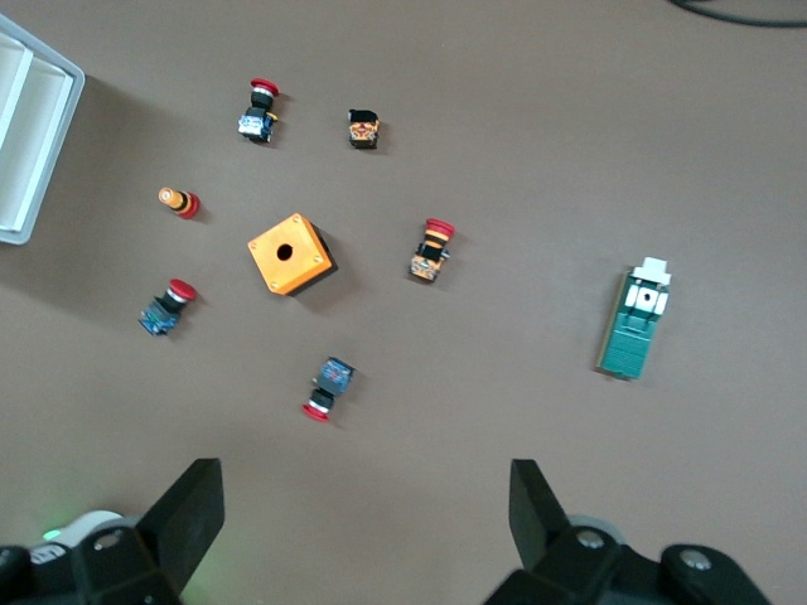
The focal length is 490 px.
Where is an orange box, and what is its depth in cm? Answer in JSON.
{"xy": [293, 257], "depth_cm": 60.3}
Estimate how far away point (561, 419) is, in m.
0.591
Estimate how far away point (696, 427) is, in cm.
56.3
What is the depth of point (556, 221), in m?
0.613
